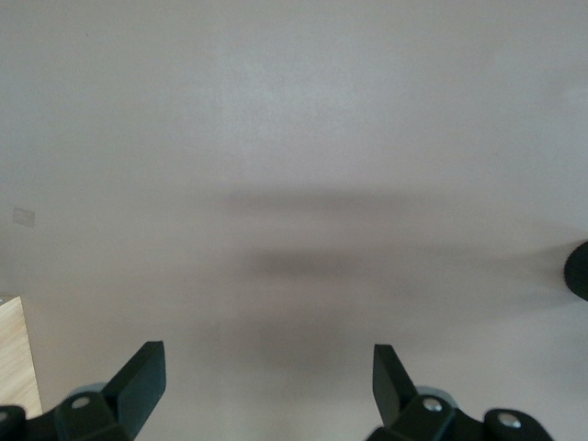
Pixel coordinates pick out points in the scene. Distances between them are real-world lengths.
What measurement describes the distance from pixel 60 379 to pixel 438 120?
0.683 m

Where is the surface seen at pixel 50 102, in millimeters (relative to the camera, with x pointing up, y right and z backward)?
(156, -321, -459)

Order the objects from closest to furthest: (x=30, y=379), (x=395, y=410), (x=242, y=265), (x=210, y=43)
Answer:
1. (x=395, y=410)
2. (x=210, y=43)
3. (x=242, y=265)
4. (x=30, y=379)

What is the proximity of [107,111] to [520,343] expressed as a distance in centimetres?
68.4

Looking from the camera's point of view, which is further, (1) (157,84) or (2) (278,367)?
(2) (278,367)

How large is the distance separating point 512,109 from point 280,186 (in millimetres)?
322

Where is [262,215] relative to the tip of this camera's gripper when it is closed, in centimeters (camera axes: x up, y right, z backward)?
(6.9, -3.6, -33.1)

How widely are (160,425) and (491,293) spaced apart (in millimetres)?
560

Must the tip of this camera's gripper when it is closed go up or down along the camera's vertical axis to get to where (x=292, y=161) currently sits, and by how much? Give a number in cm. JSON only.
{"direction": "up", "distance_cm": 14.1}

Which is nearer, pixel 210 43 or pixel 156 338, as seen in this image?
pixel 210 43

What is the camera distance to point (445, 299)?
525 millimetres

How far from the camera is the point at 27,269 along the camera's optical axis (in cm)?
51.2

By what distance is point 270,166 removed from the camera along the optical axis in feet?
1.573

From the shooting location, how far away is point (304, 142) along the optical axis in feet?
1.550

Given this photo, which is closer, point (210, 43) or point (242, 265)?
point (210, 43)

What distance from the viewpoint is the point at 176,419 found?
1.873ft

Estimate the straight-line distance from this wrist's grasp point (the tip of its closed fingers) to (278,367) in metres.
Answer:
0.421

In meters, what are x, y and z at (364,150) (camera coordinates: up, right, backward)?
(0.096, 0.091, -0.475)

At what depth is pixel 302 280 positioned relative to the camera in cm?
51.7

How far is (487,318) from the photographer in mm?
533

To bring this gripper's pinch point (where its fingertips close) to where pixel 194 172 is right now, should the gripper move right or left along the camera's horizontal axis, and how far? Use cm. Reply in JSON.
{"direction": "left", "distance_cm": 12.7}

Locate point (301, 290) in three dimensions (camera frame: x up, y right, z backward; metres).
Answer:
(-0.101, 0.008, -0.520)

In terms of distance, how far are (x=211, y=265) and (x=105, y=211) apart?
0.541 feet

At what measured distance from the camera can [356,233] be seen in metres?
0.501

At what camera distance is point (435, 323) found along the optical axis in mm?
534

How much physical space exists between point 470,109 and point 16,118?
597 mm

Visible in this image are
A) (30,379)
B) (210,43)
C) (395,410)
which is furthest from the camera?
(30,379)
